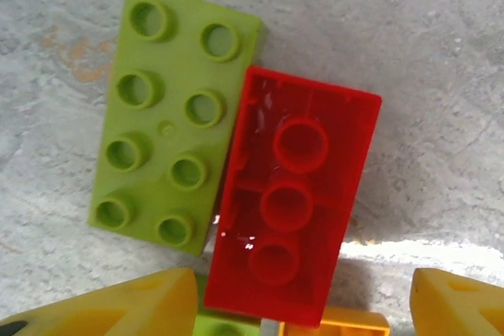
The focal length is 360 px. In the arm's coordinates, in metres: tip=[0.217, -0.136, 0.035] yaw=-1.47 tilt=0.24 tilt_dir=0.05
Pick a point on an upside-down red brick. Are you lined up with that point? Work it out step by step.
Upside-down red brick: pixel (293, 194)
Spot straight below the gripper: (303, 281)
Gap right in the image ≈ -0.003 m
Gap up in the image ≈ 0.024 m
Image right, in the arm's axes = (cos(yaw), sin(yaw)) = (cos(-1.47), sin(-1.47)) = (0.101, -0.995)
Image up, in the arm's axes = (-sin(yaw), cos(yaw)) = (0.995, 0.101)
Move = gap right × image right + gap up × image up = -0.003 × (0.101, -0.995) + 0.024 × (0.995, 0.101) = (0.024, 0.005) m
Goal = tip + move = (0.217, -0.136) + (0.024, 0.005) = (0.241, -0.131) m
Length of the move = √(0.024² + 0.005²) = 0.025 m
Lined up (within 0.02 m)? 0.025 ≥ 0.02, so no
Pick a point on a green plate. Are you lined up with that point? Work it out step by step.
Green plate: pixel (169, 116)
Spot straight below the gripper: (303, 281)
Gap right in the image ≈ -0.032 m
Gap up in the image ≈ 0.044 m
Image right, in the arm's axes = (cos(yaw), sin(yaw)) = (cos(-1.47), sin(-1.47)) = (0.101, -0.995)
Image up, in the arm's axes = (-sin(yaw), cos(yaw)) = (0.995, 0.101)
Move = gap right × image right + gap up × image up = -0.032 × (0.101, -0.995) + 0.044 × (0.995, 0.101) = (0.041, 0.036) m
Goal = tip + move = (0.217, -0.136) + (0.041, 0.036) = (0.258, -0.100) m
Length of the move = √(0.041² + 0.036²) = 0.055 m
Lined up (within 0.02 m)? 0.055 ≥ 0.02, so no
